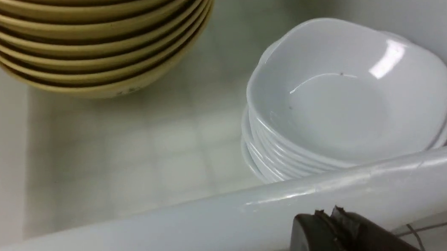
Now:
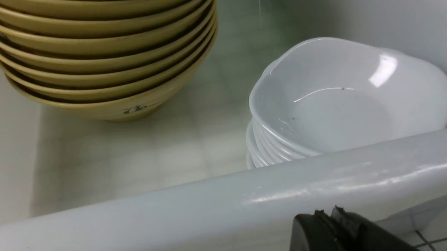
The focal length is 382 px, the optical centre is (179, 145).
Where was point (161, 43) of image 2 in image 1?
[156, 25]
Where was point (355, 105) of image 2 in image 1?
[353, 94]
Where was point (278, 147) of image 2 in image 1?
[275, 143]
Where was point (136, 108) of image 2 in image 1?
[130, 89]
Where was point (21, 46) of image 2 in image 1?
[7, 29]
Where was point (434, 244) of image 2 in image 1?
[419, 233]
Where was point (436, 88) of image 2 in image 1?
[436, 83]
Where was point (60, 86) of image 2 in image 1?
[50, 70]
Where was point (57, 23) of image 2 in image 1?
[44, 10]
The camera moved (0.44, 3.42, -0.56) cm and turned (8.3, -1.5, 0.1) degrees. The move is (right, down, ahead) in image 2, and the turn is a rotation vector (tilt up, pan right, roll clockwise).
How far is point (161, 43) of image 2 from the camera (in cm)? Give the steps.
In image 1: (156, 25)
Lens distortion: small
With the camera's turn undone = (156, 25) rotated by (-8.3, 1.5, -0.1) degrees = (166, 84)
Shift in y = 84 − 43 = 41 px
Pixels from centre = 84 − 145 = -61 px
Depth = (focal length × move down − pixels from centre × move ahead) / shift = (382 × 3.42 − (-61) × (-0.56)) / 41 = (1306.44 − 34.16) / 41 = 1272.28 / 41 = 31.0 cm
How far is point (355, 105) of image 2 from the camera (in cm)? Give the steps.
In image 1: (353, 94)
Lens distortion: small
With the camera's turn undone = (353, 94) rotated by (-8.3, 1.5, -0.1) degrees = (364, 149)
Shift in y = 149 − 105 = 44 px
Pixels from centre = 149 − 145 = 4 px
Depth = (focal length × move down − pixels from centre × move ahead) / shift = (382 × 3.42 − 4 × (-0.56)) / 44 = (1306.44 − (-2.24)) / 44 = 1308.68 / 44 = 29.7 cm
